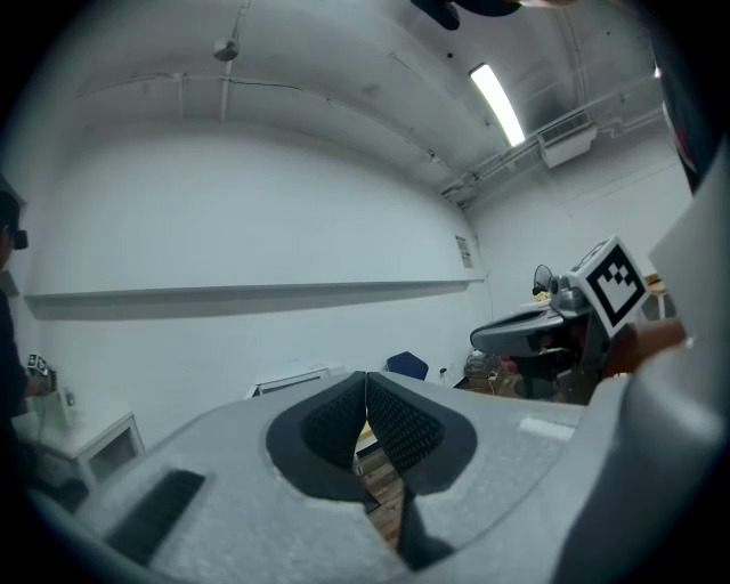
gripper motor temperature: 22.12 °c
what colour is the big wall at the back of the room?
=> white
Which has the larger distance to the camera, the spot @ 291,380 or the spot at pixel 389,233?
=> the spot at pixel 389,233
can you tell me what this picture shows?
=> it's a fisheye view of a plain white room, with a grey gripper with dark textured fingers up close, another device with a marker cube on the right, and a person at the left edge.
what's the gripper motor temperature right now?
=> 22.12 °c
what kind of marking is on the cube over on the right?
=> it has a black and white square marker pattern, like a blocky qr-style tag.
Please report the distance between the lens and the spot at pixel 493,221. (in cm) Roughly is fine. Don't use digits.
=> two hundred seventy-five centimetres
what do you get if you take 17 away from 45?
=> 28
